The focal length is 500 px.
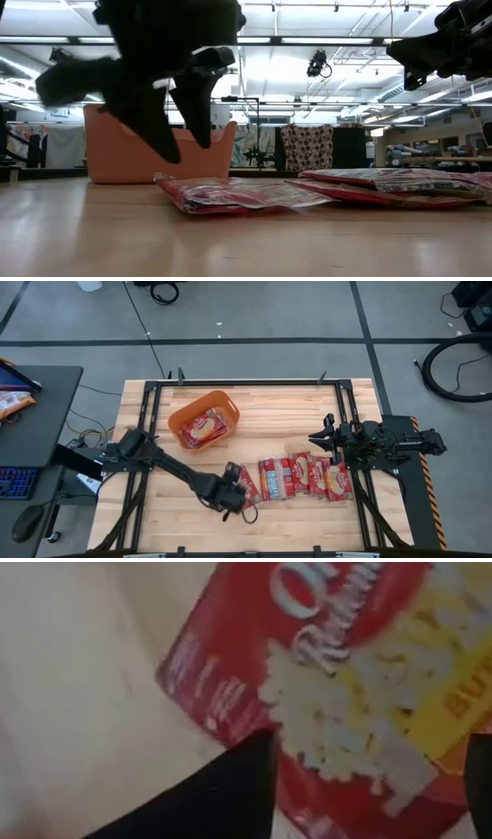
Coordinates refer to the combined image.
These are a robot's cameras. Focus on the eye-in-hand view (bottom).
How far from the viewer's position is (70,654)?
0.225 m

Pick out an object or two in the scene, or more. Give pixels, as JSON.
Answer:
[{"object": "flat glossy red packet", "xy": [455, 621]}]

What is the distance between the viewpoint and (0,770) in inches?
10.96

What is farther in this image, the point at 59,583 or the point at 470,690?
the point at 59,583

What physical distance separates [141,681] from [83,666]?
3.3cm

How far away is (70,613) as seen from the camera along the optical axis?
218 mm

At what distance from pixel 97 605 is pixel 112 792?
8.1 cm

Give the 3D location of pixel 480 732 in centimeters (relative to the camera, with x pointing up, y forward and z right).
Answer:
(-0.8, 10.9, 5.4)

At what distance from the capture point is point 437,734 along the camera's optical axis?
115 millimetres

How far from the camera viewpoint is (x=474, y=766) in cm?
9.4

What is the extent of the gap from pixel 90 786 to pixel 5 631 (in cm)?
8.1

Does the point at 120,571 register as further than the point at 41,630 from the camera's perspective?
No

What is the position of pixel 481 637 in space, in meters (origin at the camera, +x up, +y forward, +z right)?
(0.014, 0.103, 0.053)

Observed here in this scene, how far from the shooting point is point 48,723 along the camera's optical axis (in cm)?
24.5

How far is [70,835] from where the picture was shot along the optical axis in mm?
258

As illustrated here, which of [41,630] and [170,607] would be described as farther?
[41,630]

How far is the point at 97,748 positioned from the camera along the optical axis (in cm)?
23.0

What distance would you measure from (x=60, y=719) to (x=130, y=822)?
182 millimetres
